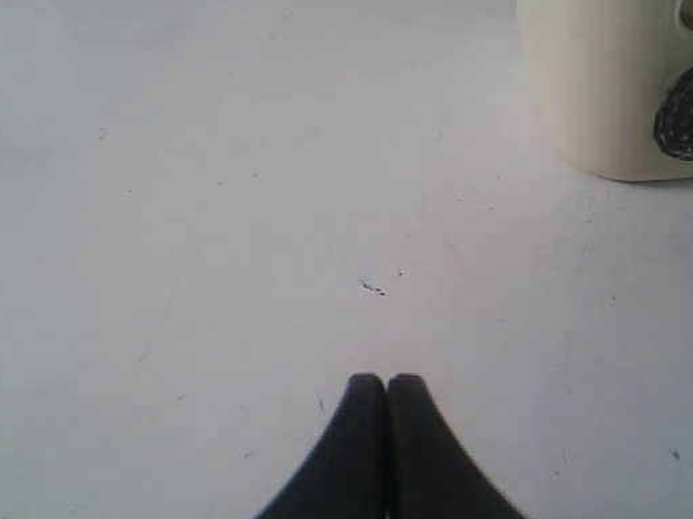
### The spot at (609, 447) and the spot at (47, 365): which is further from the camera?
spot at (47, 365)

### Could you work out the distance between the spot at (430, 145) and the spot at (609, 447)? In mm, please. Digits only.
226

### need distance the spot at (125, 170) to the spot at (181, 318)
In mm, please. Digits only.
151

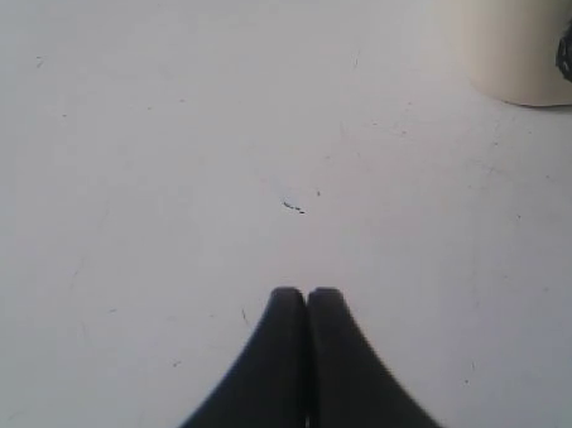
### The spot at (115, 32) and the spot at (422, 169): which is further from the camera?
spot at (115, 32)

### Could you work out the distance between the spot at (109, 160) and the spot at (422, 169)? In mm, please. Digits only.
180

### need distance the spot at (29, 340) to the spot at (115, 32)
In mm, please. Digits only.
276

